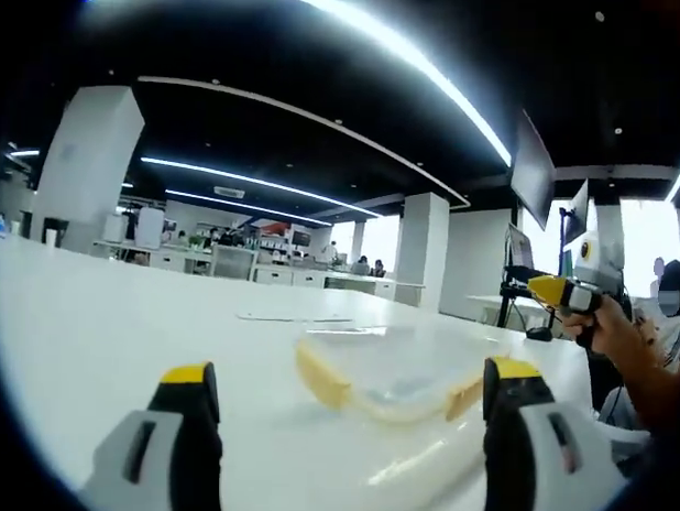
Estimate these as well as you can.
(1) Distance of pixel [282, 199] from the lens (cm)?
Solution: 590.3 centimetres
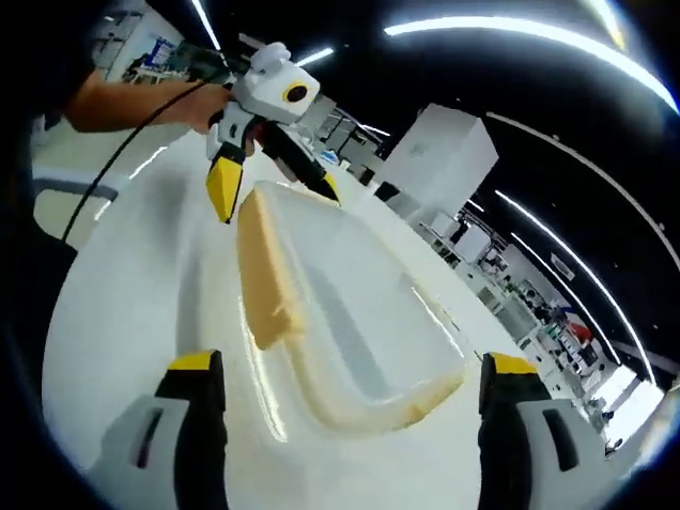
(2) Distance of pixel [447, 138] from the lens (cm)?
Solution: 270.3 centimetres
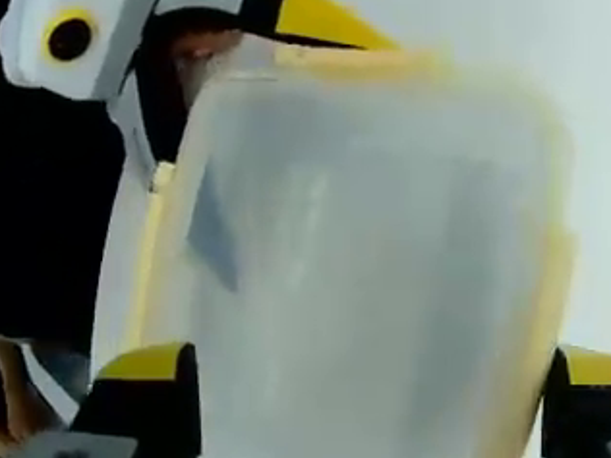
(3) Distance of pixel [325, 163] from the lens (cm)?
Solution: 21.3 centimetres
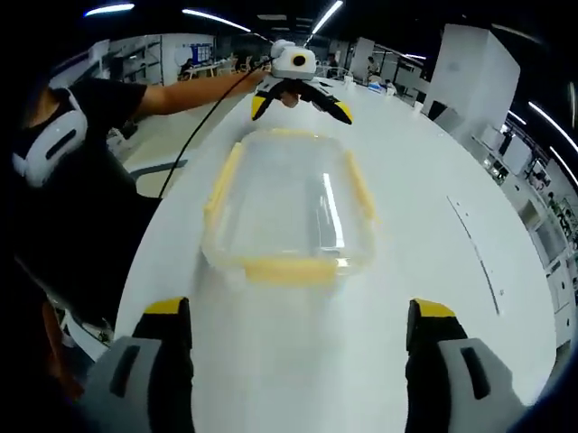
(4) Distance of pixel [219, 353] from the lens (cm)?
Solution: 13.6 centimetres
